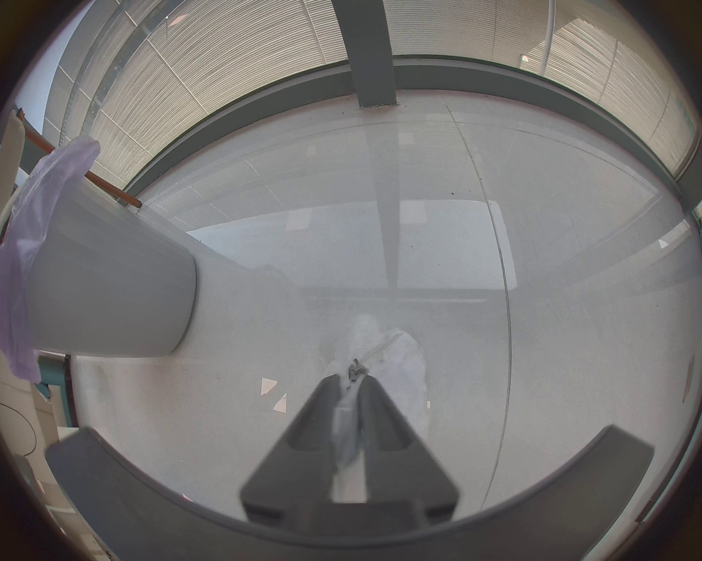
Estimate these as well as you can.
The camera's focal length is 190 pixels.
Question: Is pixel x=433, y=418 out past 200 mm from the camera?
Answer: No.

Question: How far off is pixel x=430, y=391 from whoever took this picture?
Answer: 113 mm.

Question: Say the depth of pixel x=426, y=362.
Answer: 120 mm.

